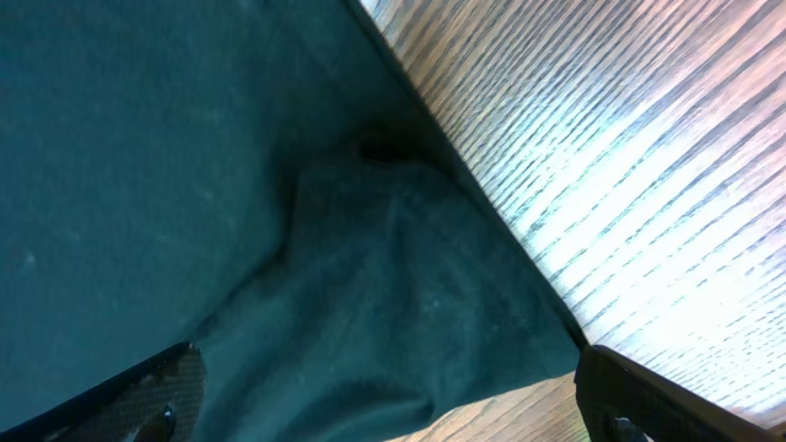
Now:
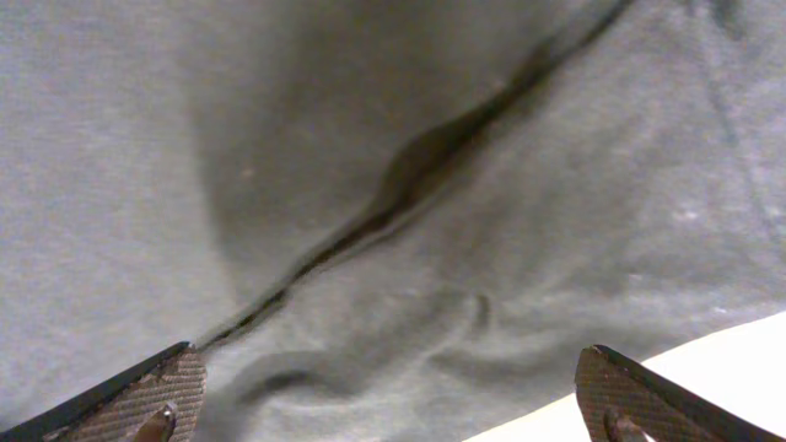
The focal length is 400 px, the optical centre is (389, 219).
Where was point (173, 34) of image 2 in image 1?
out of view
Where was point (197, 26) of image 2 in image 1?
out of view
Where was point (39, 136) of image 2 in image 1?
out of view
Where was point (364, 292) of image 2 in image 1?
[251, 266]
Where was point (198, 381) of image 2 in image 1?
on the gripper
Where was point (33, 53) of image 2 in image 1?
out of view
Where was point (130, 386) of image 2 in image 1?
on the gripper
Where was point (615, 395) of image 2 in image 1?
on the gripper
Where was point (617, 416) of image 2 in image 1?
on the gripper
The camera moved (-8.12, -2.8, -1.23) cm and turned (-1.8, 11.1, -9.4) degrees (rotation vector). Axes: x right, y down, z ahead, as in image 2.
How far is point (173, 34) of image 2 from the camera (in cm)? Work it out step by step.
Match in image 1: out of view, so can't triangulate
Depth: about 11.3 cm
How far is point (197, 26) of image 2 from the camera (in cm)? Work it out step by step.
Match in image 1: out of view, so can't triangulate
Depth: about 11.2 cm
